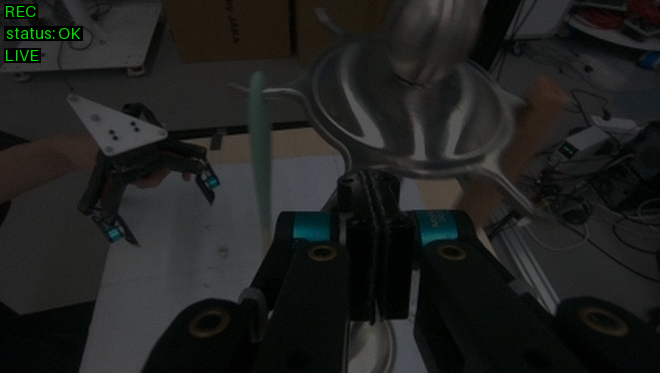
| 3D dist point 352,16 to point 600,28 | 5 ft |
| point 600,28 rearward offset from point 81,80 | 1 ft |
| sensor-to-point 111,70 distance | 6 ft |
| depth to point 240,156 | 2 ft |
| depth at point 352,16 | 6 ft |
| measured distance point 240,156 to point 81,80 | 5 ft |
